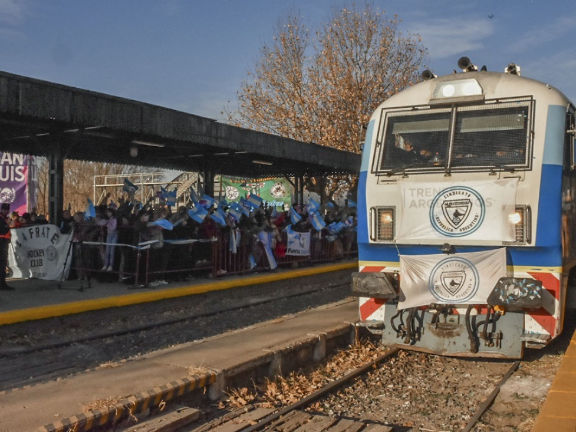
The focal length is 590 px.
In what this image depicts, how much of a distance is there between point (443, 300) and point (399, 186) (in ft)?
4.92

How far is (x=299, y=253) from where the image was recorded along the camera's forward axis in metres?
16.5

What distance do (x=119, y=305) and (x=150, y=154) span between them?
7366 millimetres

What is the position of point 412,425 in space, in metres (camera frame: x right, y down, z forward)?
(1.22, 2.05, 5.71)

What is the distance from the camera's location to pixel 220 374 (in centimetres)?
634

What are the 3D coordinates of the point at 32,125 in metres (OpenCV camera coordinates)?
(-5.21, -1.84, 11.95)

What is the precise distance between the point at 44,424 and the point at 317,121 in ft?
79.4

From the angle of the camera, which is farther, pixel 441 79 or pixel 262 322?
pixel 262 322

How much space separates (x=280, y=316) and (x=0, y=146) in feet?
29.9

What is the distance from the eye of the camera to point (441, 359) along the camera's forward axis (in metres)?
8.11

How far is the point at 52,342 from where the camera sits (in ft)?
29.0

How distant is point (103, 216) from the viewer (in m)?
13.0

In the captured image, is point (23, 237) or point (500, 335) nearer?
point (500, 335)

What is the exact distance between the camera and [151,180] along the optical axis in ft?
144

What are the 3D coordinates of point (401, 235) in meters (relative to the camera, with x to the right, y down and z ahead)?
(1.41, 0.24, 7.22)

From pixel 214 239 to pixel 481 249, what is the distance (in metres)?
7.81

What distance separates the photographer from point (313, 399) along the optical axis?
20.6ft

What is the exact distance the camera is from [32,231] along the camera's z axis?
11.7 meters

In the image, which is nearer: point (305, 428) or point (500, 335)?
point (305, 428)

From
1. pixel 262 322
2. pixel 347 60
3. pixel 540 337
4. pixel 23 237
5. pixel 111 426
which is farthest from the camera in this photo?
pixel 347 60

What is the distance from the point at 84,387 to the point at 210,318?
5.21 meters

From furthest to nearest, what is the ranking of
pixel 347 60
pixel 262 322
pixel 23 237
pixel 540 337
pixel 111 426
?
pixel 347 60, pixel 23 237, pixel 262 322, pixel 540 337, pixel 111 426

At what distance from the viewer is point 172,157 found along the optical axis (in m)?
17.5
